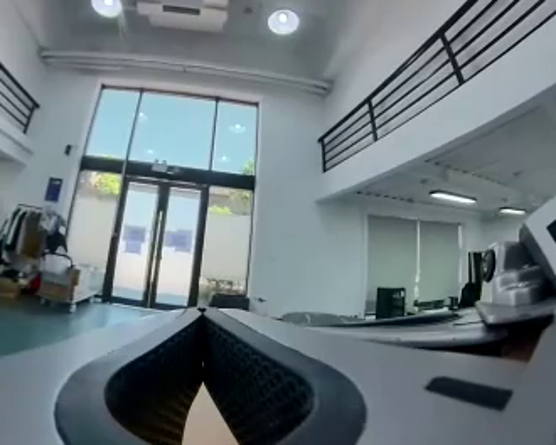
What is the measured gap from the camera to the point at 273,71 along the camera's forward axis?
14.355 ft

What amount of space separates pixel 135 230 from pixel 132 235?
0.337 ft

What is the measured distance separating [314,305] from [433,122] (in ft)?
10.59

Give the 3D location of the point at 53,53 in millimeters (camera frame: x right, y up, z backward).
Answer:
(-3871, 3077, -2771)

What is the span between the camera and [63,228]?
10.258ft

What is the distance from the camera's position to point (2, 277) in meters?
2.33

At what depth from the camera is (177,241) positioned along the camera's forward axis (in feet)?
13.10

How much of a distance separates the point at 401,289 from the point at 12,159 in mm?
6980

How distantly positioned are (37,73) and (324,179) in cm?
560.6

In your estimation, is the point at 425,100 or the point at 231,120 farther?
the point at 231,120

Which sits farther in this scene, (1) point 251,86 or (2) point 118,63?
(1) point 251,86

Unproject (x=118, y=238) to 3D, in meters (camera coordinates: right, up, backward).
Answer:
(-2.550, -0.324, -3.620)

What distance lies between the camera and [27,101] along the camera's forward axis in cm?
267.7

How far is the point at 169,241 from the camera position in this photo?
3.94m

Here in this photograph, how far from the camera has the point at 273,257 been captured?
14.042 feet

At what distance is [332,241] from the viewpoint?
15.278 feet

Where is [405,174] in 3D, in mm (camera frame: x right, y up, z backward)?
(1835, 637, -3644)

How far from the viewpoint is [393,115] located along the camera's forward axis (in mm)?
3099

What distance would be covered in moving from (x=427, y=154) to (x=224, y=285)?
3.38 metres

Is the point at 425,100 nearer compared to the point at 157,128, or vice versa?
the point at 425,100

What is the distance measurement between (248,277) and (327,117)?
126.48 inches
